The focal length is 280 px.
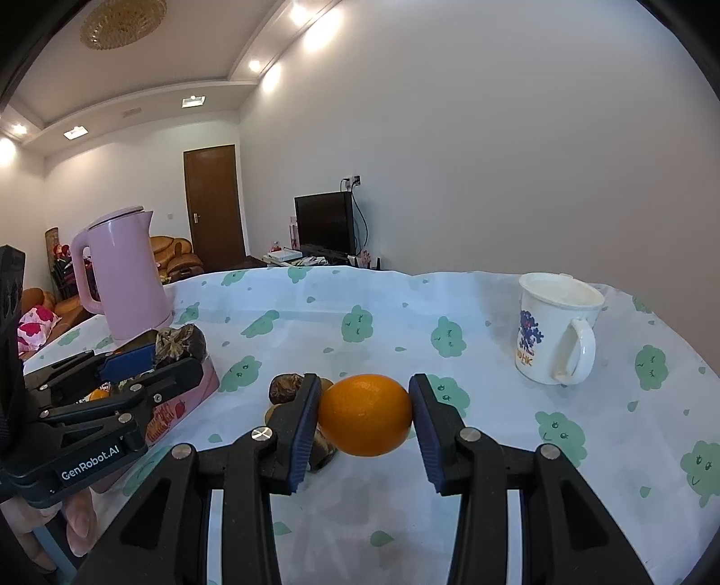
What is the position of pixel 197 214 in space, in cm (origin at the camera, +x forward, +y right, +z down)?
(353.0, -256.4, -148.6)

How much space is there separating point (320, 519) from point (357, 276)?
1.071 ft

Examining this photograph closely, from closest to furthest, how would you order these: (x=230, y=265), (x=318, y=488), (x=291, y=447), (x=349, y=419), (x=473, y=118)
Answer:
(x=291, y=447) → (x=349, y=419) → (x=318, y=488) → (x=473, y=118) → (x=230, y=265)

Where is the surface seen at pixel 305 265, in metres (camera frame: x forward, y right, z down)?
(1.980, -0.428, -0.332)

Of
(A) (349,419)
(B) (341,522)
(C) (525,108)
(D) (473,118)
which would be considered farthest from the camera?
(D) (473,118)

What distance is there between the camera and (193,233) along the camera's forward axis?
357.5 centimetres

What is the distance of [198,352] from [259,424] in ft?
0.33

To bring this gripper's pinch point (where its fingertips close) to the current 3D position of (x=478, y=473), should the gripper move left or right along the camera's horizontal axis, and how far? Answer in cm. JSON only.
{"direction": "right", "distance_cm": 2.9}

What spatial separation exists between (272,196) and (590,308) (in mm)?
3277

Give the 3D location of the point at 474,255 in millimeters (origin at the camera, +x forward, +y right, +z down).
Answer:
(1271, 544, -272)

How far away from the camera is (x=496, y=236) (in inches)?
45.15

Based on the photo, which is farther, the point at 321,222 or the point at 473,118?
the point at 321,222

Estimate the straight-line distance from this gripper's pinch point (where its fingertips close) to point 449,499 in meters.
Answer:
0.10

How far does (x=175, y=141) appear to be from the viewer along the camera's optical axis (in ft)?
9.50

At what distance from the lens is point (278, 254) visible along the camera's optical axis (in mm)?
2370

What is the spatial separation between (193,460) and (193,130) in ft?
15.94

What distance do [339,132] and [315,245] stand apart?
3.028ft

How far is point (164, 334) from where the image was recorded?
0.15m

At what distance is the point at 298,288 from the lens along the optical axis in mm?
421

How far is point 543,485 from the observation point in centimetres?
5.0

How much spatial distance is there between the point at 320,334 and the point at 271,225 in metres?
3.16

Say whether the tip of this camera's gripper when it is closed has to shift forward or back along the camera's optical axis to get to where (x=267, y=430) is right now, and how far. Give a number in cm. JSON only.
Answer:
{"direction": "back", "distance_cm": 5.2}

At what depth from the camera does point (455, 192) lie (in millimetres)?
1239

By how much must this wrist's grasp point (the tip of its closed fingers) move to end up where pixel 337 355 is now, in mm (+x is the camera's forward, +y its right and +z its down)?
(187, -31, 16)

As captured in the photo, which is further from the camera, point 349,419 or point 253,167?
point 253,167

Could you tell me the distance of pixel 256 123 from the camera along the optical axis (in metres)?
2.83
